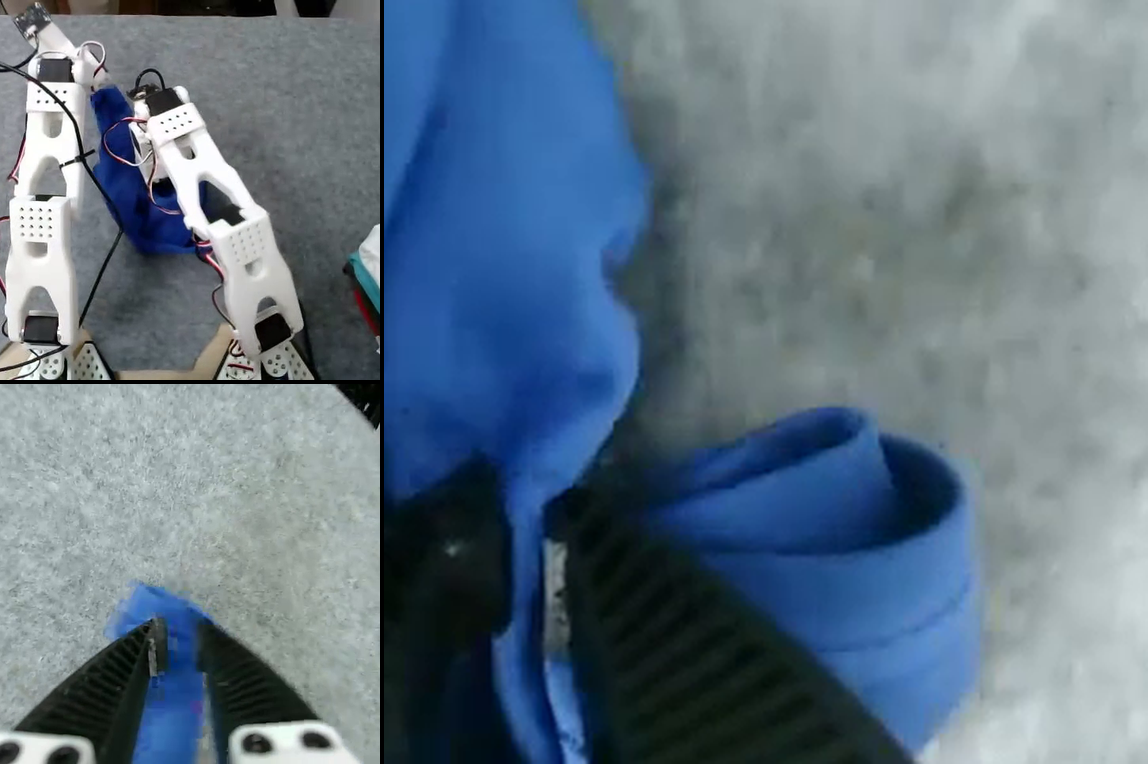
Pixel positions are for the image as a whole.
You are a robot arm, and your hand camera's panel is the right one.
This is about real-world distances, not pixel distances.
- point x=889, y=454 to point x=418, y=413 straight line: 0.056 meters
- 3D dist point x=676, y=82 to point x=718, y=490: 0.046 meters
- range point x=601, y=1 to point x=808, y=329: 0.050 meters
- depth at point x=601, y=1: 0.123 meters
